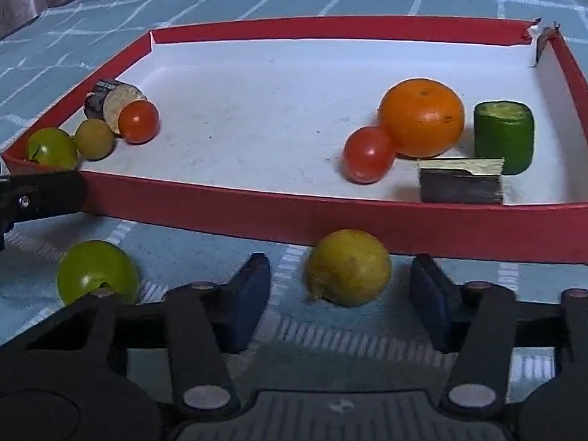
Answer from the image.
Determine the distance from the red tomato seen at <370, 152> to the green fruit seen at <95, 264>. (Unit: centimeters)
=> 13.0
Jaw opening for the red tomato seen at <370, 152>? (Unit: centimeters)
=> 2.5
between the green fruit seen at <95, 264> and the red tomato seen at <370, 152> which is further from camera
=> red tomato
